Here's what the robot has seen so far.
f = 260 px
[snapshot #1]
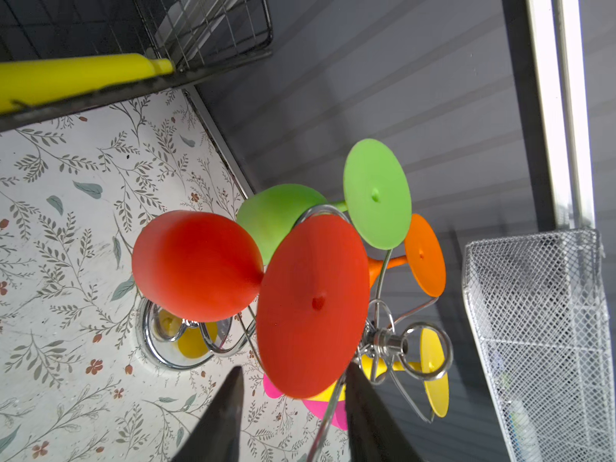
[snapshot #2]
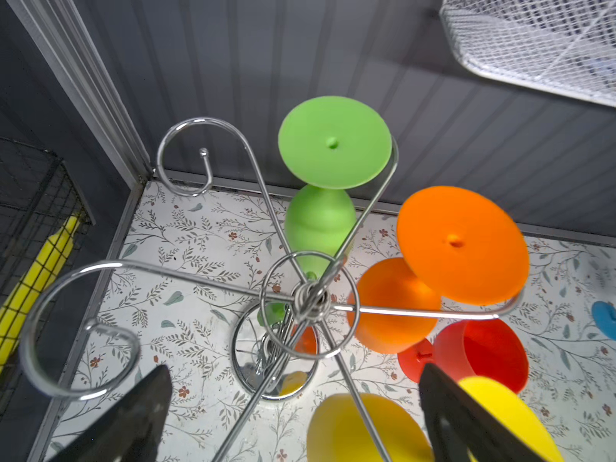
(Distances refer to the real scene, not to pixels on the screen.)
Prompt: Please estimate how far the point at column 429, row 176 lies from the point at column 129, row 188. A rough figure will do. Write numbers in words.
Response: Twenty-four inches.

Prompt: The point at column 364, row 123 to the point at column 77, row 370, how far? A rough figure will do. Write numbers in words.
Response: Twenty inches.

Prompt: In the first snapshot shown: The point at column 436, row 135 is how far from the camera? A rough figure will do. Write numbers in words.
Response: Fourteen inches.

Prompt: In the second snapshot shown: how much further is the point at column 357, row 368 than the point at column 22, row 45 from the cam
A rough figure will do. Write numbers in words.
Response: Six inches.

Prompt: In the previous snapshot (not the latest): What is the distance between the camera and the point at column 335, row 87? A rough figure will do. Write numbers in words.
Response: Fifteen inches.

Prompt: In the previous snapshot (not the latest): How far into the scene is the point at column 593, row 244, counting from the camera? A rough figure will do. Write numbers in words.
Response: Twelve inches.

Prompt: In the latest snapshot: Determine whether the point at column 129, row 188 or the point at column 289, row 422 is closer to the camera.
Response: The point at column 289, row 422.

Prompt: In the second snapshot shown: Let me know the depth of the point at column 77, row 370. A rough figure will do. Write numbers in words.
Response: Fourteen inches.

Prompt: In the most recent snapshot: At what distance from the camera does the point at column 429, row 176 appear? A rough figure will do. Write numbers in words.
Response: Twenty-one inches.

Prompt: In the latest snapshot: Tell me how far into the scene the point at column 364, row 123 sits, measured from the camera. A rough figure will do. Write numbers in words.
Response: Seven inches.

